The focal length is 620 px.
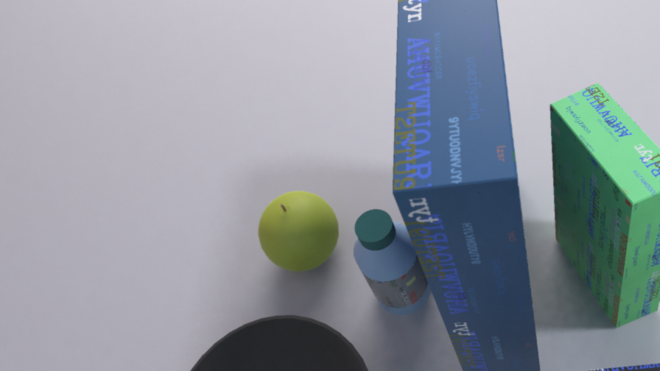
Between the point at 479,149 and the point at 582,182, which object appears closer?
the point at 479,149

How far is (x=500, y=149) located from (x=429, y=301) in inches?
11.54

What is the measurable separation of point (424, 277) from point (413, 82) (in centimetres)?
25.0

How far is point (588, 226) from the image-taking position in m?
0.444

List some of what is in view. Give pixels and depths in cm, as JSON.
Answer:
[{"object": "bottle", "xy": [390, 263], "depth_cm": 48.5}, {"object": "box", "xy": [608, 202], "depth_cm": 38.6}]

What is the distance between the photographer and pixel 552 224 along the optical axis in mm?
554

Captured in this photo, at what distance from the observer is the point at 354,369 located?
49.6 cm

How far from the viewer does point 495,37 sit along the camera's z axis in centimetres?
32.2

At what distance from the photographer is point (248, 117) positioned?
761 mm

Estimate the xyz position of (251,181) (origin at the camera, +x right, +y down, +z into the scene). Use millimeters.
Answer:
(-88, -5, 697)

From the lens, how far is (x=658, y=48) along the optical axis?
2.074 ft

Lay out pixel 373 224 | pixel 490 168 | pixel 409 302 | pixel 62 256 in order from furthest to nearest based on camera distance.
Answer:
1. pixel 62 256
2. pixel 409 302
3. pixel 373 224
4. pixel 490 168

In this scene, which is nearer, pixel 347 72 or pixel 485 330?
pixel 485 330

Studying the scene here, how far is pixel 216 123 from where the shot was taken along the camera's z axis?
77.2cm

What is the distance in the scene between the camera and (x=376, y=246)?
47.5 cm

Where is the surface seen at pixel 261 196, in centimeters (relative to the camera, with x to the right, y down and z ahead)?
(-7.5, 1.2, 67.9)

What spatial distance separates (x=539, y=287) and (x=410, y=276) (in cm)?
11.4

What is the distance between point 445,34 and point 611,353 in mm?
297
